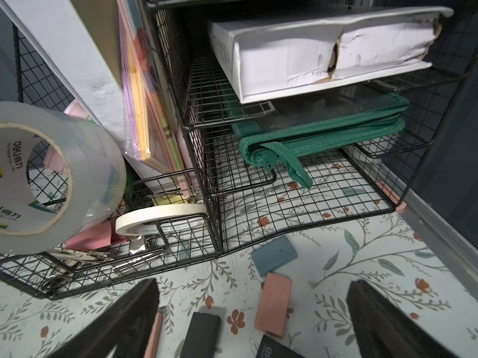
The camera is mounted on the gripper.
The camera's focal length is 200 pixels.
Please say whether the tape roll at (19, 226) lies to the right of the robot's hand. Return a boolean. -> False
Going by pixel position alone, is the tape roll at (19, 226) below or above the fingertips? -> Above
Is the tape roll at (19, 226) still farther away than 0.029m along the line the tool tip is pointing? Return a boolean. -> True
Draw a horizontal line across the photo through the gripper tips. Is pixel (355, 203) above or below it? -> Above
